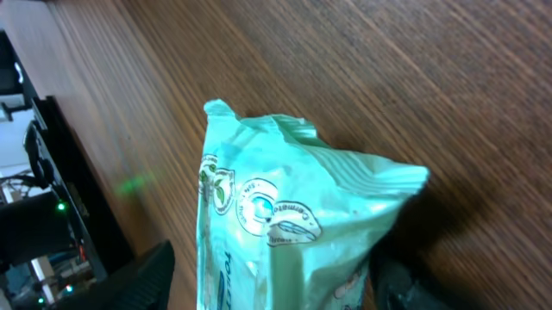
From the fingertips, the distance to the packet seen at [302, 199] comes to 4.6cm.
